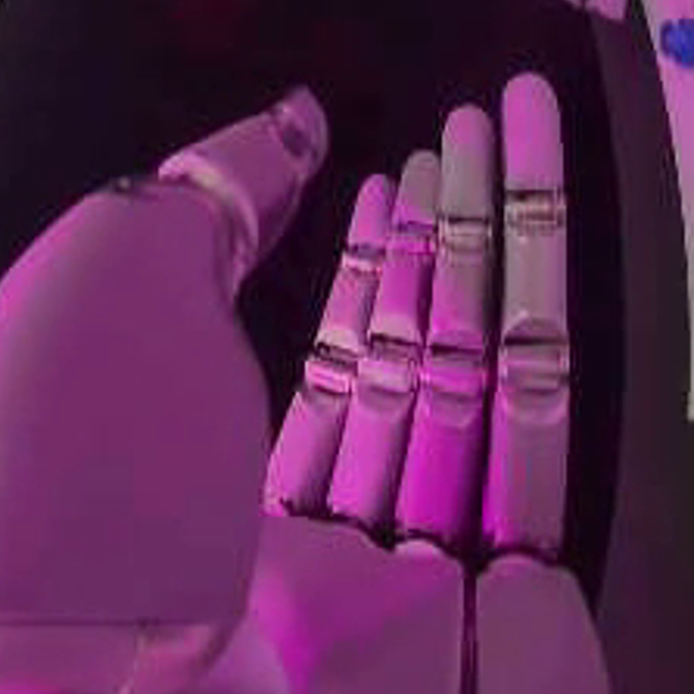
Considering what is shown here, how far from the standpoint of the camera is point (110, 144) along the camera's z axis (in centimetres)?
76.4

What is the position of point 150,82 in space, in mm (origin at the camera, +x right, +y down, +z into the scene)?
(-415, -465, 784)

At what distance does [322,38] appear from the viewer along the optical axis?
75.1cm

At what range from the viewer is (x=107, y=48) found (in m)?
0.81

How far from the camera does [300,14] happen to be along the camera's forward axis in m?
0.77

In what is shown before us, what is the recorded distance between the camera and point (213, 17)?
0.79m

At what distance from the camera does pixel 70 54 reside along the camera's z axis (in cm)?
82.7

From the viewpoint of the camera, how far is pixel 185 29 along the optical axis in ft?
2.61

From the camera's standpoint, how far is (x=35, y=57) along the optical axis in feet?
2.77

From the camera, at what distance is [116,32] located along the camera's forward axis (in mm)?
820
